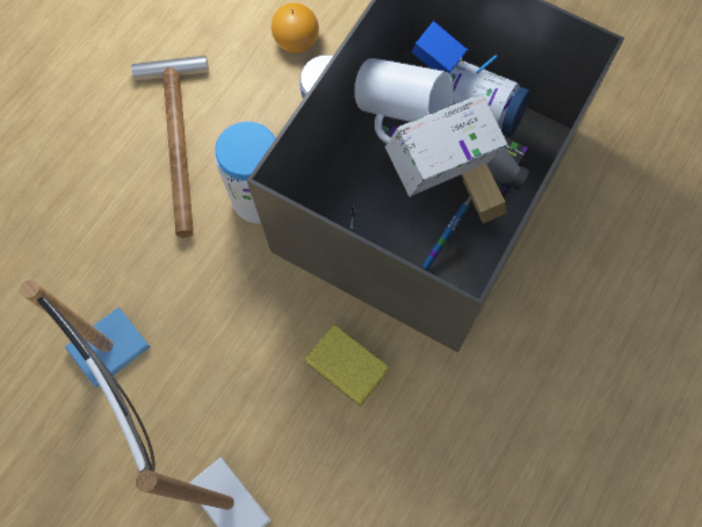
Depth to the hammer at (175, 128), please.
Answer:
About 1.105 m.
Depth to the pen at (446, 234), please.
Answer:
About 1.023 m.
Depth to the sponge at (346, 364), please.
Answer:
About 0.962 m.
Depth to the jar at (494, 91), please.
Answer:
About 1.000 m.
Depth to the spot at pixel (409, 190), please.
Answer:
About 0.900 m.
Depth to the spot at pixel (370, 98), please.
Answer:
About 0.962 m.
